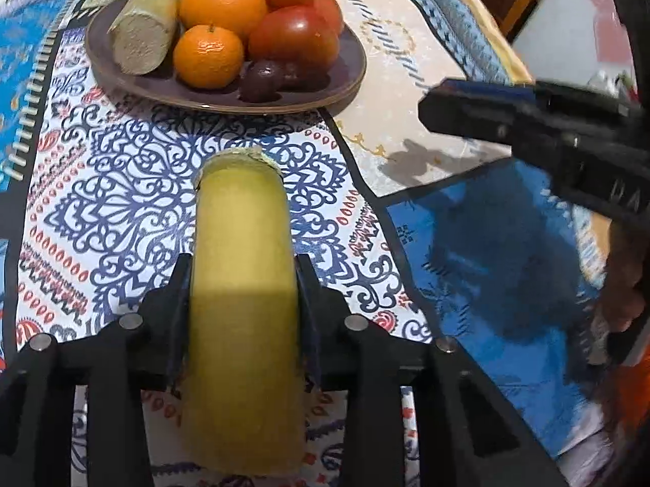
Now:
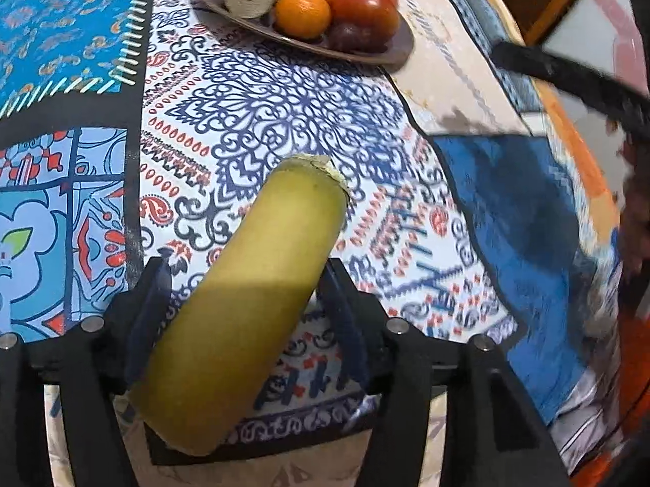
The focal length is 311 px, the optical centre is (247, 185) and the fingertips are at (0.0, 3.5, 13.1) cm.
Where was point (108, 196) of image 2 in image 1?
out of view
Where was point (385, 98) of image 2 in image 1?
[321, 158]
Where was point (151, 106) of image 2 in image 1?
[33, 209]
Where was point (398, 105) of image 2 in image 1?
[338, 164]
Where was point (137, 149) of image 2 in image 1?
[15, 265]
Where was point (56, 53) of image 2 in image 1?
out of view
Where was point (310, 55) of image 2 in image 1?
[220, 115]
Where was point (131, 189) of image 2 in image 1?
[9, 312]
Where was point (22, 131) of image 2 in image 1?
out of view
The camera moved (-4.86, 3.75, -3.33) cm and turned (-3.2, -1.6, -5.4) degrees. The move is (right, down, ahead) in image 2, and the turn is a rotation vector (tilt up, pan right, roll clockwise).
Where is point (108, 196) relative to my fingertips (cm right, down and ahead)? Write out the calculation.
In image 1: out of view, so can't triangulate
Depth by eye ~ 12.8 cm
Right of the camera ~ -6.2 cm
Down from the camera ~ 0.5 cm
From the fingertips = (right, down, depth) - fingertips = (-6.2, 0.5, 12.8) - (0.0, 3.5, 13.1) = (-6.2, -3.0, -0.3) cm
If I closed now, would that point be between the fingertips? no
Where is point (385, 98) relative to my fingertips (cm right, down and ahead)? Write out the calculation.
In image 1: (321, 158)
Lens distortion: too large to triangulate
Depth by eye ~ 18.7 cm
Right of the camera ~ 9.2 cm
Down from the camera ~ -5.8 cm
From the fingertips = (right, down, depth) - fingertips = (9.2, -5.8, 18.7) - (0.0, 3.5, 13.1) = (9.2, -9.3, 5.6) cm
If I closed now, would that point be between the fingertips? no
